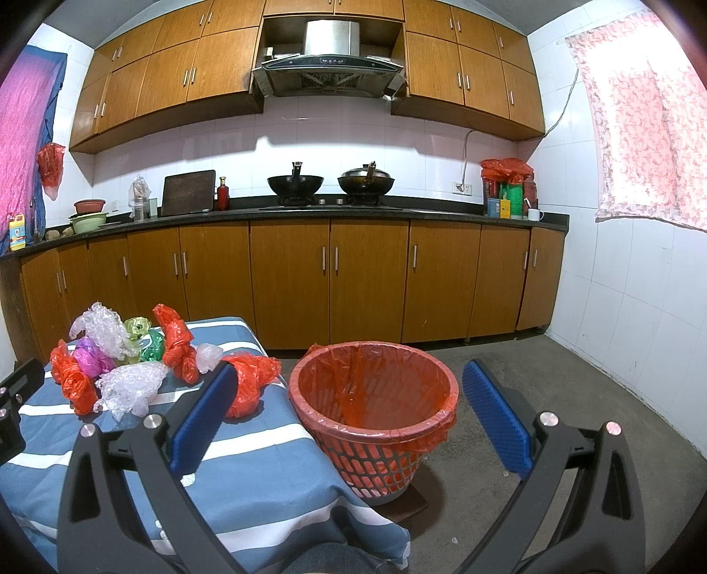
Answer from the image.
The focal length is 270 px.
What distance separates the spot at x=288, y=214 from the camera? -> 117cm.
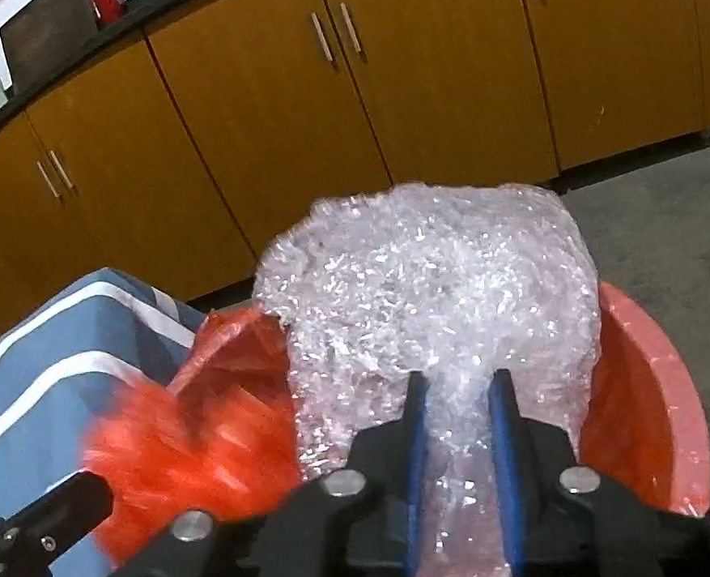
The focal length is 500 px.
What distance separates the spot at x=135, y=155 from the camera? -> 103cm.
